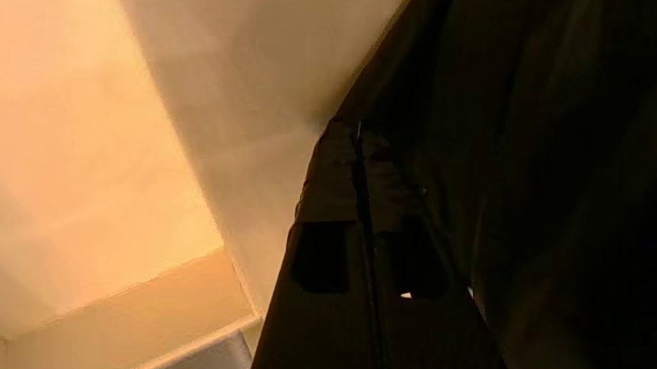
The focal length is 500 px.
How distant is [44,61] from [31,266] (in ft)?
0.54

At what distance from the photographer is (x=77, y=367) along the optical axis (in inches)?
14.60

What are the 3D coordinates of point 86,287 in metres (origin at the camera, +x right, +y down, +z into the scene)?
(-0.184, 0.078, 0.372)

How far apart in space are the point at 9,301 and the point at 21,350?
0.163ft

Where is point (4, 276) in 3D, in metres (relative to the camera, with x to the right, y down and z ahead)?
(-0.219, 0.062, 0.326)

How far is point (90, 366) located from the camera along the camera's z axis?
37.2 centimetres

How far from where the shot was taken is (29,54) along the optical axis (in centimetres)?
22.6

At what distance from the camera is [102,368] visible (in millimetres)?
372

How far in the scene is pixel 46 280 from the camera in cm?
34.7

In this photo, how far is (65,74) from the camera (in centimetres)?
24.1

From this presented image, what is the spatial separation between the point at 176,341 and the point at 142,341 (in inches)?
1.03

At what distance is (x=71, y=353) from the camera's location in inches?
14.74

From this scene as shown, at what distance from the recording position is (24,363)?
0.37 meters

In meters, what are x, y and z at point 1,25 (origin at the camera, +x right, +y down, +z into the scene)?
(-0.146, -0.071, 0.212)

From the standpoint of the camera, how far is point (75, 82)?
0.25 metres
